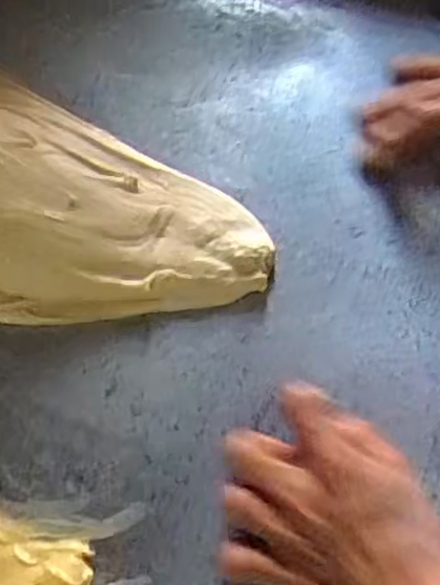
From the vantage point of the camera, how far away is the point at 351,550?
372mm

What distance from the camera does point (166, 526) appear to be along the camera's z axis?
16.45 inches

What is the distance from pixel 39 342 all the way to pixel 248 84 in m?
0.22

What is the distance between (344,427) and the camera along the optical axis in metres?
0.41

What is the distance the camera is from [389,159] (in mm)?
469

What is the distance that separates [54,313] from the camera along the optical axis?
0.45m

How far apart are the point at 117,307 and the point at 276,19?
24.0cm

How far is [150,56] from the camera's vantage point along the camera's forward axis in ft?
1.74

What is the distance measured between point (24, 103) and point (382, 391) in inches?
11.72

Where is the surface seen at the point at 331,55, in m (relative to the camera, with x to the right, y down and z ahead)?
(0.078, -0.166, 0.519)

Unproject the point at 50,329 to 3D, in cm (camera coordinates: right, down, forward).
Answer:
(-10.1, 2.2, 45.6)

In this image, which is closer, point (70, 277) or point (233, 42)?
point (70, 277)

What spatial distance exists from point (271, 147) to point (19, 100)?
171mm

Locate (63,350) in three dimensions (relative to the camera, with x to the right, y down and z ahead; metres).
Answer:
(-0.093, 0.034, 0.454)

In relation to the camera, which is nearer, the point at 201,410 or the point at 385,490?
the point at 385,490

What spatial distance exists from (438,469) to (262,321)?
0.436 feet

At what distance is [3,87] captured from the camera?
1.707 ft

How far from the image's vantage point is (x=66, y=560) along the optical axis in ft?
1.34

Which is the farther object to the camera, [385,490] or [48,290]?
[48,290]

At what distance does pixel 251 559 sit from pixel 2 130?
0.29 metres

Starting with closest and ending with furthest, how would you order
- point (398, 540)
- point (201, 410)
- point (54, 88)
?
1. point (398, 540)
2. point (201, 410)
3. point (54, 88)

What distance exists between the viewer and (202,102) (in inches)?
20.25

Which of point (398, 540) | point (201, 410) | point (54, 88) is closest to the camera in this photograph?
point (398, 540)
